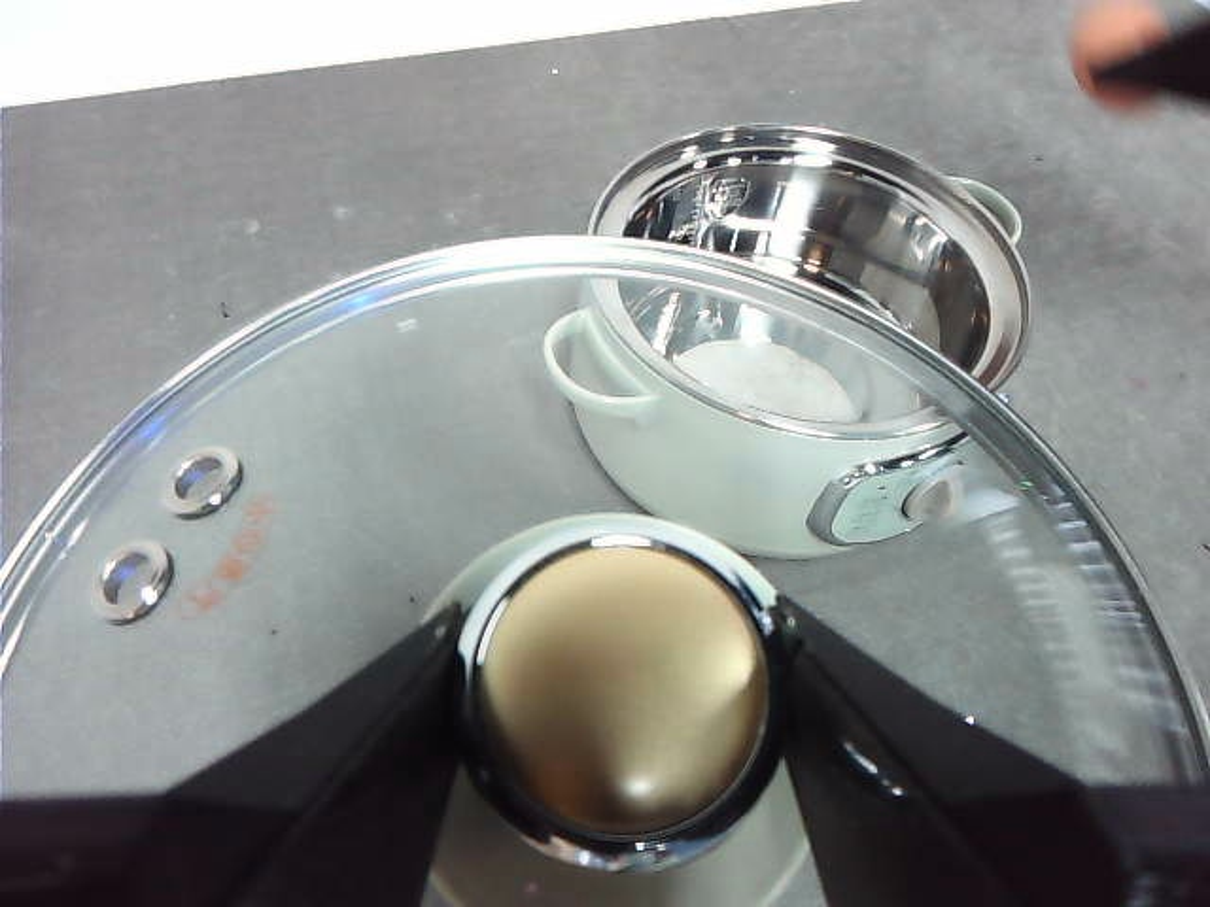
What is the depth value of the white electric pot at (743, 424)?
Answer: approximately 395 mm
